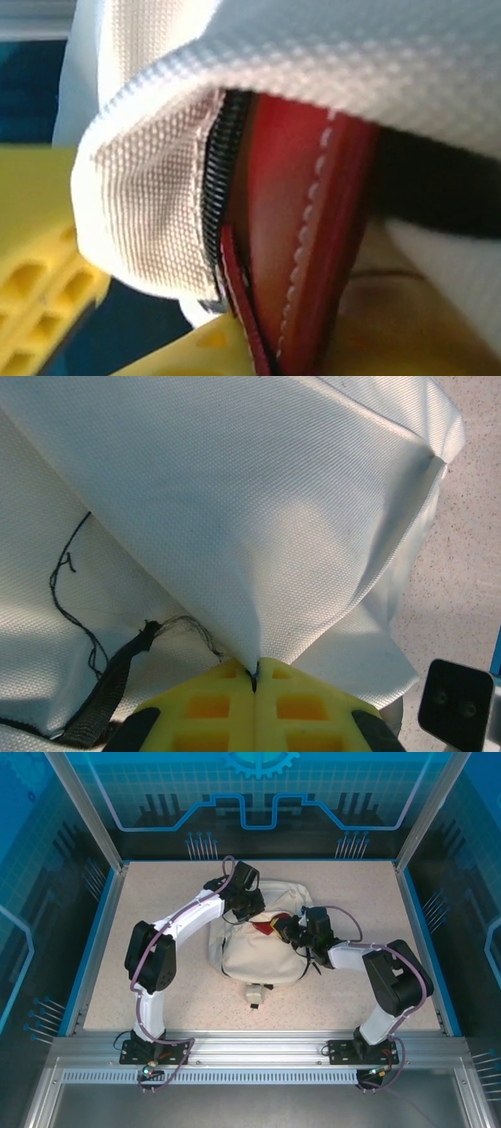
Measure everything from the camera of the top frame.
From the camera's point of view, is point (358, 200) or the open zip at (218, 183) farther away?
open zip at (218, 183)

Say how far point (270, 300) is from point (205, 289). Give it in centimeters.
4

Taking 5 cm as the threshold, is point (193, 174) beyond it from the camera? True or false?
true

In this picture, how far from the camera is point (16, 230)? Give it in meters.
0.11

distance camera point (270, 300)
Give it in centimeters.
7

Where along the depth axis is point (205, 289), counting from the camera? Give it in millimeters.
108

